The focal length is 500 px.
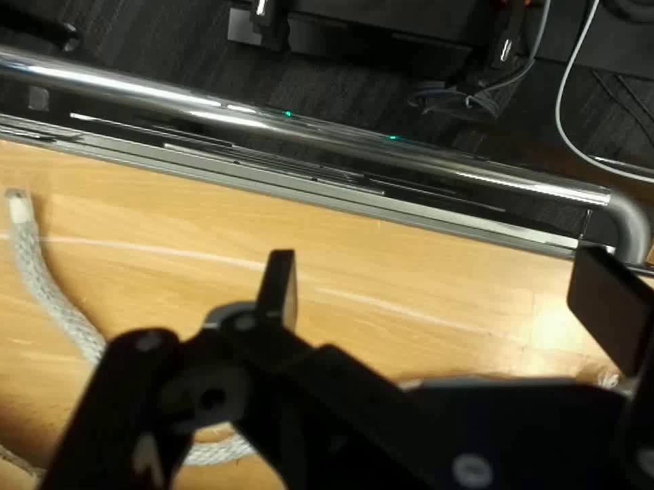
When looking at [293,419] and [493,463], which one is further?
[293,419]

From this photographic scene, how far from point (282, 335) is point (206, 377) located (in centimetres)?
1.9

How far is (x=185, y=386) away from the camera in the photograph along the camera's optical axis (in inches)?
4.26

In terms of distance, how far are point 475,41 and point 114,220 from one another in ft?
1.229

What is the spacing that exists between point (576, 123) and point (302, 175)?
48.16 inches

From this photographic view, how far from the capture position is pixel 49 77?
0.393 m

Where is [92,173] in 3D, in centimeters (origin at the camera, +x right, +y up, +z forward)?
(-17.3, 5.3, 38.4)

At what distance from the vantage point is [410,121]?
1285mm

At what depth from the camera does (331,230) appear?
0.386 meters

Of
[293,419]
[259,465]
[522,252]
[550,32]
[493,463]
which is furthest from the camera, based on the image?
[550,32]

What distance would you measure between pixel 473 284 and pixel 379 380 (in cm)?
32.3

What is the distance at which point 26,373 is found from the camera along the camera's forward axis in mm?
418

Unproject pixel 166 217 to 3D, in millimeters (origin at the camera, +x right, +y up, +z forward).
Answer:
(-121, 21, 389)

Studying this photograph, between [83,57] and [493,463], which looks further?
[83,57]

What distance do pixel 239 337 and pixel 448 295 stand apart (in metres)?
0.308

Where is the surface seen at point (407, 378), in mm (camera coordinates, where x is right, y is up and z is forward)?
(66, -110, 409)

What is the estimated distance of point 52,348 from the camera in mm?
413

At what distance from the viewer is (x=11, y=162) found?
38.4 centimetres

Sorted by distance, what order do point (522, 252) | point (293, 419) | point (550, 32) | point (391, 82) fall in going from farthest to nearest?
point (391, 82), point (550, 32), point (522, 252), point (293, 419)

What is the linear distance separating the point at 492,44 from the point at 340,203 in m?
0.234

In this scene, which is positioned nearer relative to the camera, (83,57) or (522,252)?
(522,252)

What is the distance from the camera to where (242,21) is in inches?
47.62

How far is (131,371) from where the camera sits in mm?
97
